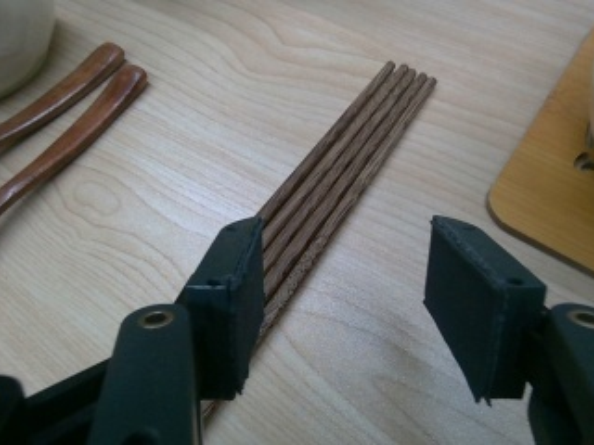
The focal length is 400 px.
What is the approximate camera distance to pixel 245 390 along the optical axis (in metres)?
0.131

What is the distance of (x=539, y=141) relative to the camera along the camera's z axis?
0.161 metres

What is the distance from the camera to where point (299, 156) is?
174 millimetres

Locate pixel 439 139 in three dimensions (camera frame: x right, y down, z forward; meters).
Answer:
(0.061, -0.035, 0.171)

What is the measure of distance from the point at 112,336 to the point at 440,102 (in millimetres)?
165

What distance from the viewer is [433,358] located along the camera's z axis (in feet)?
0.424

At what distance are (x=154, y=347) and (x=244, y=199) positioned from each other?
108 mm

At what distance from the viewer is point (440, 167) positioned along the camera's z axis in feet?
0.537

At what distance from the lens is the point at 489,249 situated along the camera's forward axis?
8.2cm

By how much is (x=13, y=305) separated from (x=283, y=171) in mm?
114

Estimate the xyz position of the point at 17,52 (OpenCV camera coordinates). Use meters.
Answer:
(-0.131, -0.080, 0.193)

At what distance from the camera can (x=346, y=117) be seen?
0.176 metres

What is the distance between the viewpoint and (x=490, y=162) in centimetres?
16.3

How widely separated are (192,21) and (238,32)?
0.030 m

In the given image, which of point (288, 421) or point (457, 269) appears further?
point (288, 421)

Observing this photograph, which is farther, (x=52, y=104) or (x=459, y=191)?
(x=52, y=104)

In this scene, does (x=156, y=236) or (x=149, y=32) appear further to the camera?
(x=149, y=32)

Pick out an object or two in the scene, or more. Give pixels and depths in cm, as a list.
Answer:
- wooden coaster (568,214): 14.5 cm
